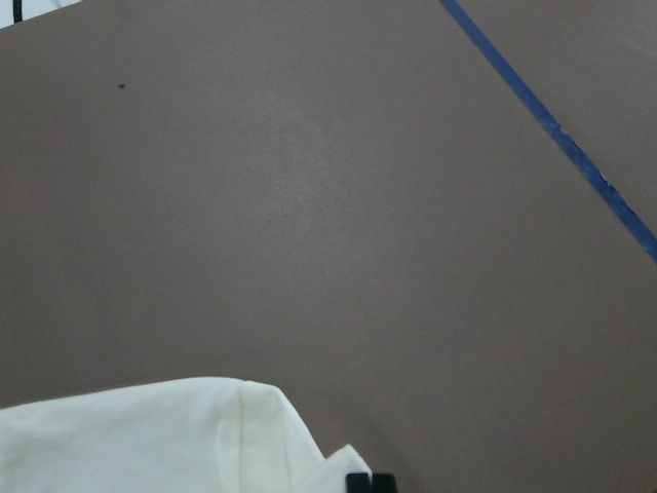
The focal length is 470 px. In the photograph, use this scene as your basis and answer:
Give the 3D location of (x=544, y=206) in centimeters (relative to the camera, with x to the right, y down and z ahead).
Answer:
(11.9, -2.1, 26.2)

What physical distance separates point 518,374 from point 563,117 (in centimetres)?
15.9

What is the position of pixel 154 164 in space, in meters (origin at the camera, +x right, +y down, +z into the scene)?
(-0.098, -0.045, 0.267)

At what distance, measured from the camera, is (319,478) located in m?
0.18

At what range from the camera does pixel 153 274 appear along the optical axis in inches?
9.52

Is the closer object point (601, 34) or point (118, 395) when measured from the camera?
point (118, 395)

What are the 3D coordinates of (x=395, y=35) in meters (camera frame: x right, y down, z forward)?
(0.043, -0.136, 0.308)

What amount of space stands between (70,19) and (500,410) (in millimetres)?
345

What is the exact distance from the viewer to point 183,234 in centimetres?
25.1

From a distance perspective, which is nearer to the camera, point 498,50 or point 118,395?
point 118,395

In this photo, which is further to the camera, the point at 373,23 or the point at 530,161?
the point at 373,23

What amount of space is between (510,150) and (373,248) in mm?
103

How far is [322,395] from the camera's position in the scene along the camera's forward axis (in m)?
0.22

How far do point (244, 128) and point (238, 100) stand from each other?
0.02 metres

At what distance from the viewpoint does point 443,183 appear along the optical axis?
266 millimetres

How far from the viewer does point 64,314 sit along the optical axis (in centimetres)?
23.3

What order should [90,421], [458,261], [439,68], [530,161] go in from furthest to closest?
1. [439,68]
2. [530,161]
3. [458,261]
4. [90,421]

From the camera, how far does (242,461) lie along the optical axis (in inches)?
8.18

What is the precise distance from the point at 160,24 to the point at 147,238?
5.98 inches

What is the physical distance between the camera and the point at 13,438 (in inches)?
8.25

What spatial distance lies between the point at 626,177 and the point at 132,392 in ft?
0.94

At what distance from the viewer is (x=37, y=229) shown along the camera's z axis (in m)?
0.25

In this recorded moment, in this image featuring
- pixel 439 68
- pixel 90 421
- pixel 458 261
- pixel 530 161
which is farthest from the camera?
pixel 439 68
